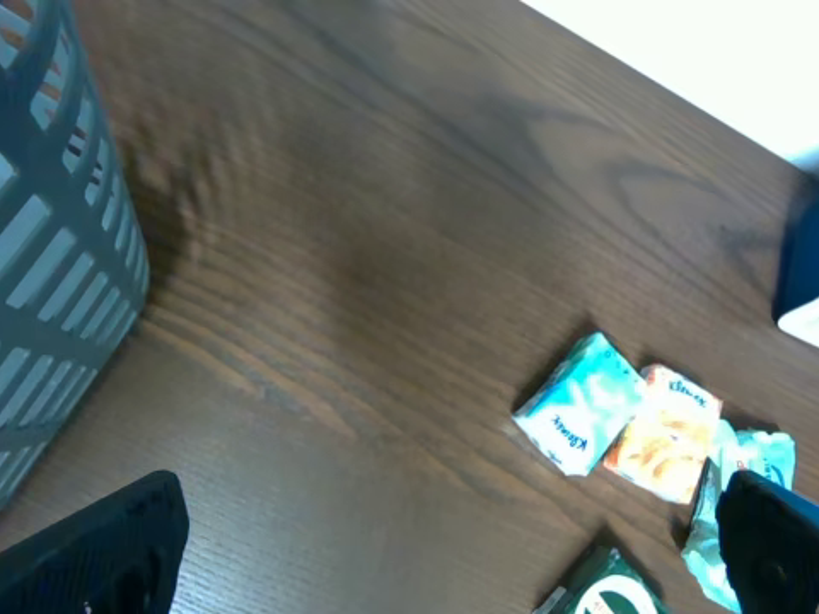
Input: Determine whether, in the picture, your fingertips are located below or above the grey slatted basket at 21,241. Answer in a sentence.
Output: The fingertips appear below the grey slatted basket at 21,241 in the picture.
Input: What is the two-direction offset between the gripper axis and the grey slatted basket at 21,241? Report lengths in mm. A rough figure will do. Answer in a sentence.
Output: You'd move 120 mm to the left and 21 mm up.
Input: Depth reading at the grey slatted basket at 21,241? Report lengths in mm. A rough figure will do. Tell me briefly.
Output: Estimated at 156 mm.
